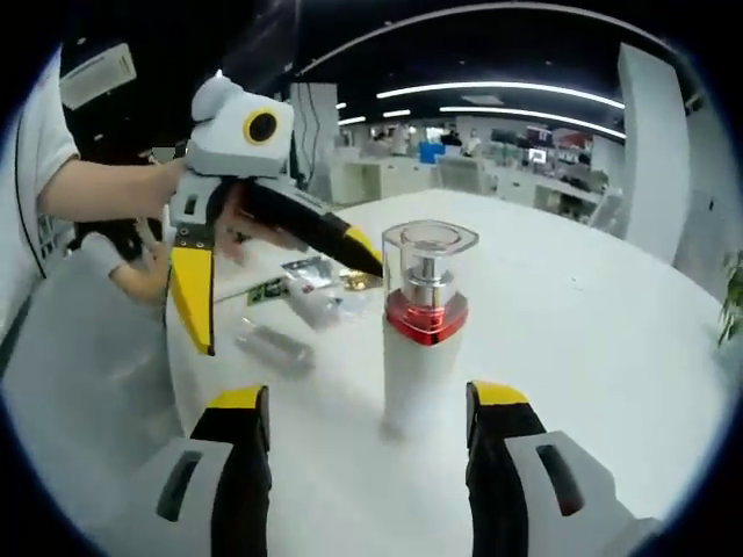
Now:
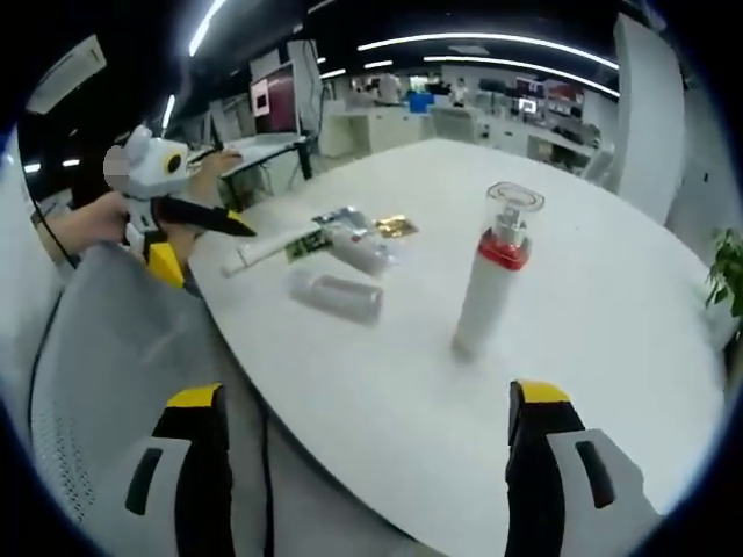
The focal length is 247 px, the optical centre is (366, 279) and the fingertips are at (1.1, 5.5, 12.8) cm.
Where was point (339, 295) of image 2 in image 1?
[271, 349]
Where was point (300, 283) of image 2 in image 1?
[242, 330]
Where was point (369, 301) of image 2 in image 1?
[296, 360]
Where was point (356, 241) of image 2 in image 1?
[307, 293]
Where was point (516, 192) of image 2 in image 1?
[428, 230]
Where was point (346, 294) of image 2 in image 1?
[278, 348]
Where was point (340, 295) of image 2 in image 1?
[272, 349]
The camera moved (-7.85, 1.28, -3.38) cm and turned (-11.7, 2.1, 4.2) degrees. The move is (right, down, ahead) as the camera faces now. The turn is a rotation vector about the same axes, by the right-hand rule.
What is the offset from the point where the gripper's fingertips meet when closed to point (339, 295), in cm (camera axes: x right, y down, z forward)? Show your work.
In image 1: (271, 349)
Lens distortion: too large to triangulate
Depth ≈ 28.7 cm
Right of the camera = (x − centre x) × depth / focal length = (339 − 366) × 28.7 / 247 = -3.1 cm
Down from the camera = (y − centre y) × depth / focal length = (295 − 279) × 28.7 / 247 = 1.9 cm
From the fingertips = (right, down, depth) − fingertips = (-3.1, 1.9, 28.7) − (1.1, 5.5, 12.8) = (-4.2, -3.6, 15.9) cm
Would the fingertips close on that exact spot? no
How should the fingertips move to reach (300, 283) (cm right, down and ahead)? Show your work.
In image 1: (242, 330)
Lens distortion: too large to triangulate
Depth ≈ 31.4 cm
Right of the camera ≈ -8.7 cm
Down from the camera ≈ 0.5 cm
From the fingertips = (right, down, depth) − fingertips = (-8.7, 0.5, 31.4) − (1.1, 5.5, 12.8) = (-9.8, -5.0, 18.6) cm
Would the fingertips close on that exact spot? no
